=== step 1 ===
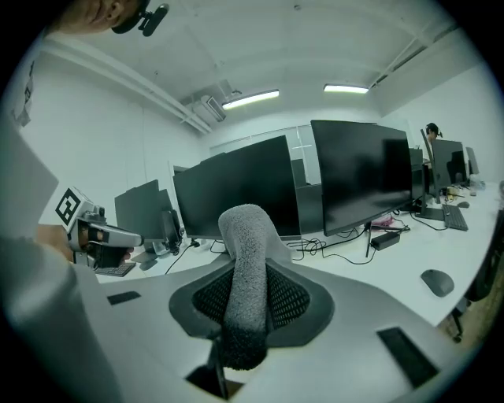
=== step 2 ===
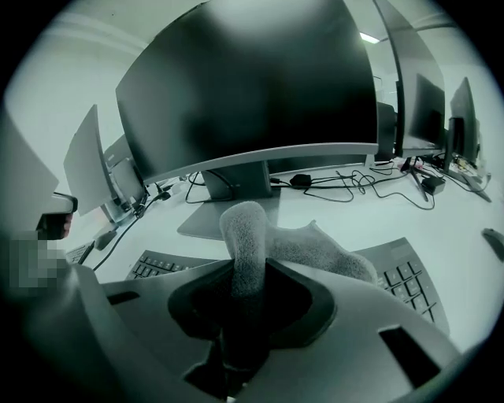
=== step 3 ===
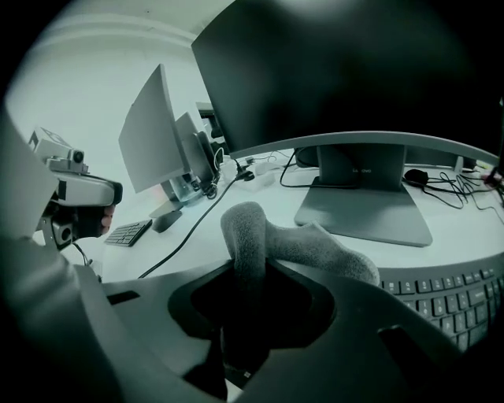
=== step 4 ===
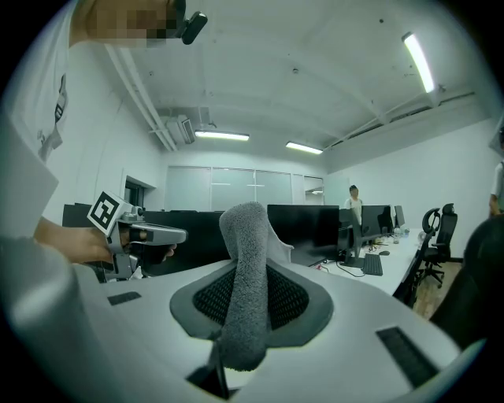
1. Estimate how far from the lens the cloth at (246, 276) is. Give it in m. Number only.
0.09
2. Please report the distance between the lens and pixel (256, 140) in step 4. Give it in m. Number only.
3.43
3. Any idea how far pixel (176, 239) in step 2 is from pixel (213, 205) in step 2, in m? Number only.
0.12
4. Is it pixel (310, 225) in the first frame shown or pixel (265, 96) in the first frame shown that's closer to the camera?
pixel (310, 225) in the first frame shown
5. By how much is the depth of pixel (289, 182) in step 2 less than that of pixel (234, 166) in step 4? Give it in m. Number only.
2.85
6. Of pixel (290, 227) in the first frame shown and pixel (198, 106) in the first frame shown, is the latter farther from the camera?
Yes
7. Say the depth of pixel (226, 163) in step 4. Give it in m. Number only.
3.14
